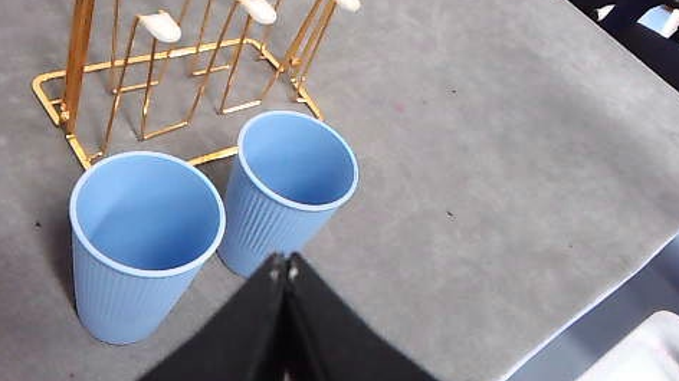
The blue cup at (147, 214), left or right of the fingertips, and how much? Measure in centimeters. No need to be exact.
Left by 9 cm
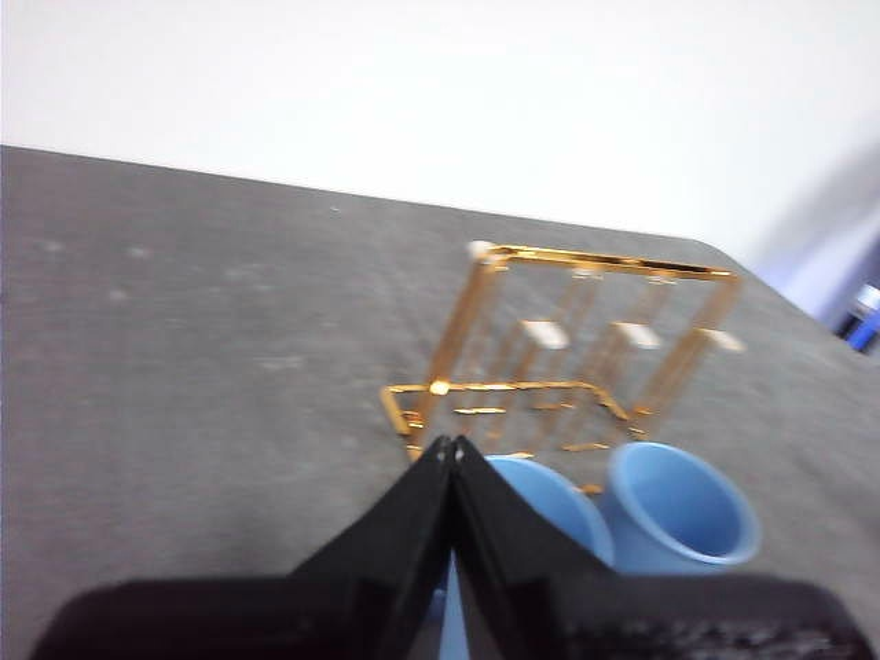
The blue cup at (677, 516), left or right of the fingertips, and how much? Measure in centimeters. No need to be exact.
Right by 14 cm
